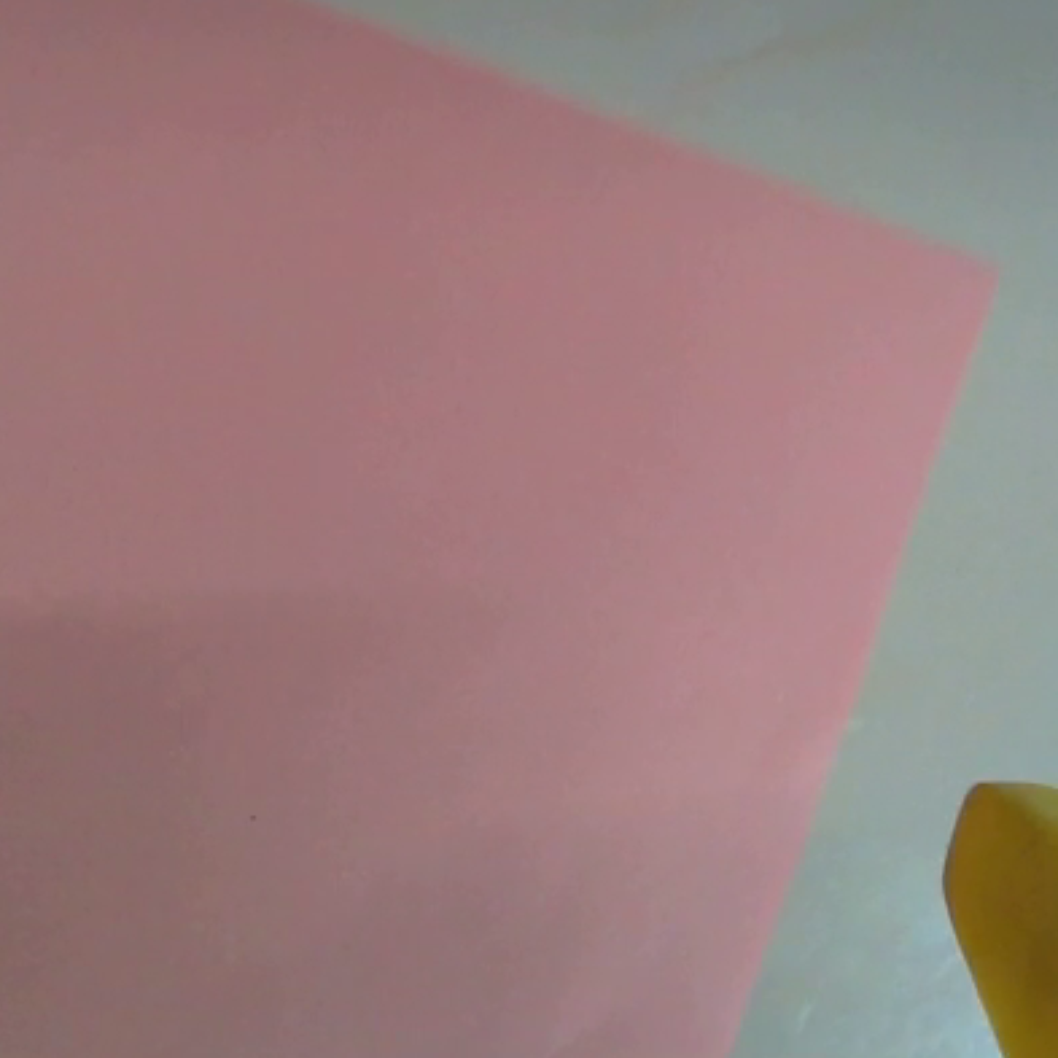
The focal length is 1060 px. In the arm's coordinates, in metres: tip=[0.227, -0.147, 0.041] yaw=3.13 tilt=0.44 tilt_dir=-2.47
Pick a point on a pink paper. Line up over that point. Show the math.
Pink paper: at (308, 488)
Where the gripper would land: (331, 721)
Gap right in the picture ≈ -0.001 m
Gap up in the picture ≈ 0.027 m
Picture right, in the arm's axes = (cos(yaw), sin(yaw)) = (cos(3.13), sin(3.13)) = (-1.000, 0.012)
Picture up, in the arm's axes = (-sin(yaw), cos(yaw)) = (-0.012, -1.000)
Move = gap right × picture right + gap up × picture up = -0.001 × (-1.000, 0.012) + 0.027 × (-0.012, -1.000) = (0.001, -0.027) m
New position = tip + move = (0.227, -0.147) + (0.001, -0.027) = (0.228, -0.174) m
Distance to move = √(0.001² + (-0.027)²) = 0.027 m
Lined up before the move (within 0.02 m)? 0.027 ≥ 0.02, so no
